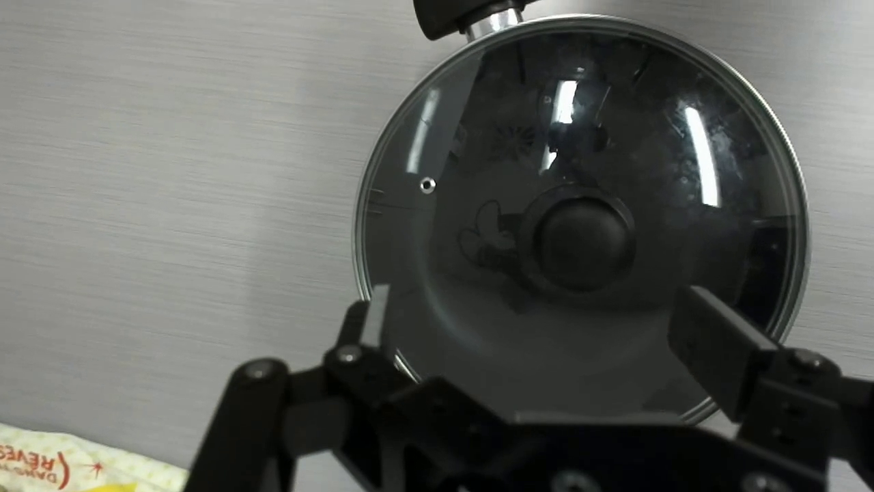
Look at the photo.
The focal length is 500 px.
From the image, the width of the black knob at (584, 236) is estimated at 1.8 inches.
